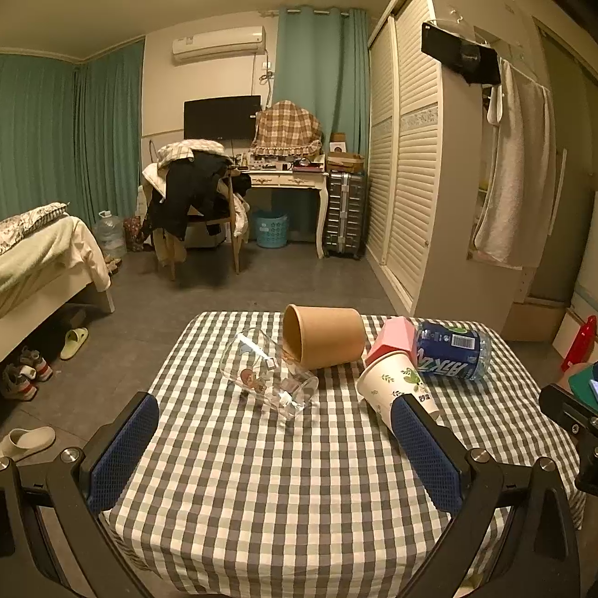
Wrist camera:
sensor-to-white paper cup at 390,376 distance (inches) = 10
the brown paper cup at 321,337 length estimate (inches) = 4
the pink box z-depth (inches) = 14
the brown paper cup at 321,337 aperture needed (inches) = 3
